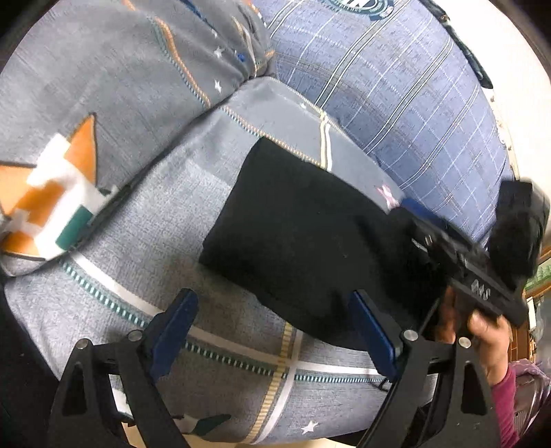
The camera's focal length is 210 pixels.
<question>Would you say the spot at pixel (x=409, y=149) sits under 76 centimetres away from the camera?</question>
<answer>Yes.</answer>
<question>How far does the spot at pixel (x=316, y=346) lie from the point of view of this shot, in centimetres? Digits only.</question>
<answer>14.5</answer>
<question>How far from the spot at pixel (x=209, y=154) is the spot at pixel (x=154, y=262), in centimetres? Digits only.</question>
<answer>9.9</answer>
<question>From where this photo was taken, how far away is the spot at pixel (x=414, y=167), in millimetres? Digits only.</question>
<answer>440</answer>
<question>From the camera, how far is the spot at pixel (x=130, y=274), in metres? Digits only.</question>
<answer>0.102</answer>
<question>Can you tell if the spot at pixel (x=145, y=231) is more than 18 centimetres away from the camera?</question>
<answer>No.</answer>
